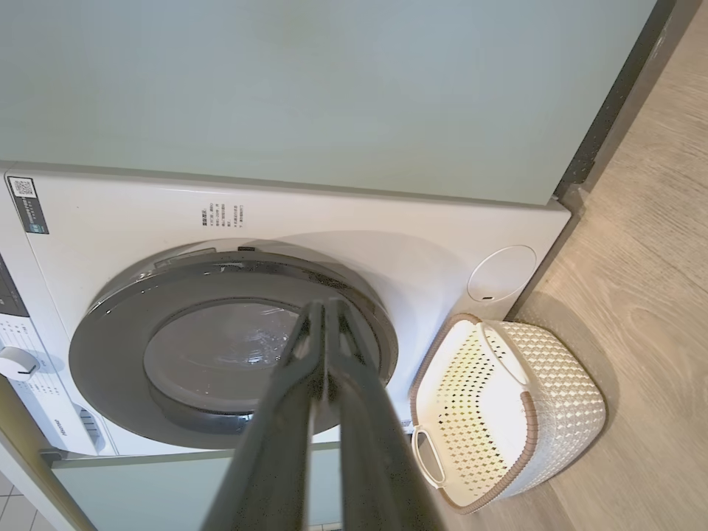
[request] Along the viewing direction, how far away is the surface at (165, 167)?
[reply] 338 mm.
[request] What is the depth value of the surface at (574, 213)?
[reply] 537 mm.
[request] Is the surface at (116, 127) more than 600 mm from where the picture was taken?
[reply] No.
[request] What's the z-distance of the surface at (468, 384) from the camera?
[reply] 690 mm.
[request] What's the distance between the surface at (165, 167) and the surface at (513, 504)?
[reply] 750 mm.
[request] Roughly how far is the surface at (574, 213) from the surface at (468, 384) in the actual scene?
[reply] 352 mm.
[request] Tell me by how much the surface at (513, 504) is farther from the camera than the surface at (378, 200).
[reply] 207 mm.
